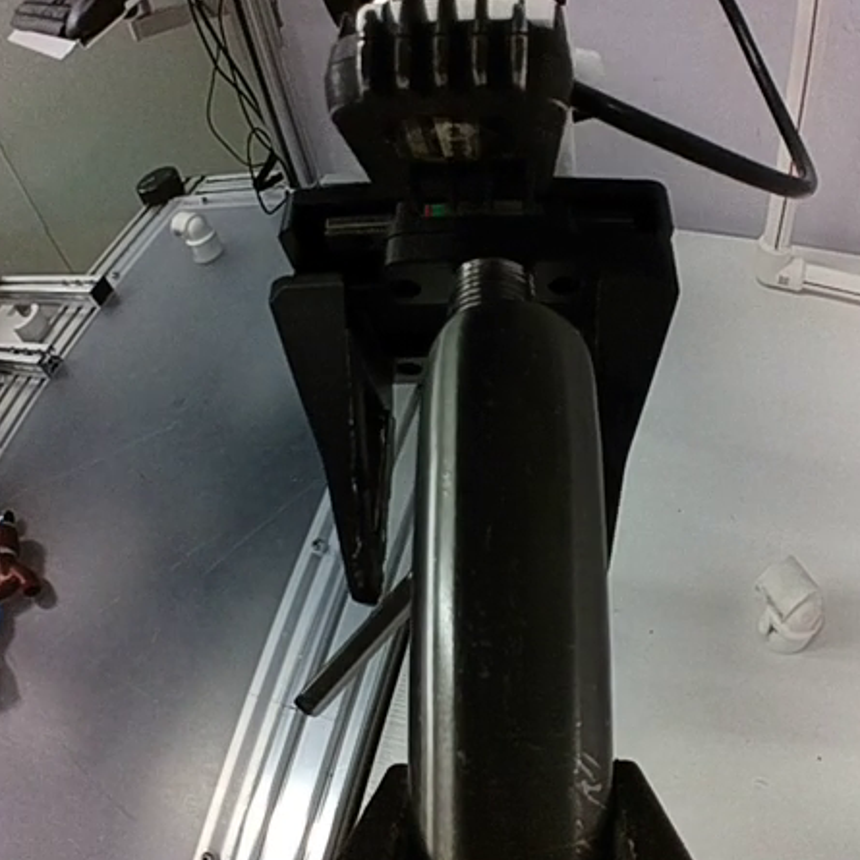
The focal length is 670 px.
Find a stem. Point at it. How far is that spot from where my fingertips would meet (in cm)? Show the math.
Where the fingertips would meet: at (530, 786), depth ≈ 9.4 cm
Stem: at (501, 569), depth ≈ 8.4 cm
Ahead = object depth - fingertip depth = 8.4 - 9.4 = -1.0 cm
Right of the fingertips ≈ -0.4 cm
Down from the fingertips ≈ -3.7 cm
Distance = √(ahead² + right² + down²) = √((-1.0)² + (-0.4)² + (-3.7)²) = 3.9 cm
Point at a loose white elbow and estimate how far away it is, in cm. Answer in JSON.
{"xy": [787, 605], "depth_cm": 38.2}
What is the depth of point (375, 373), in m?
0.182
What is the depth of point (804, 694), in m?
0.394
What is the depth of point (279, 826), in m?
0.362
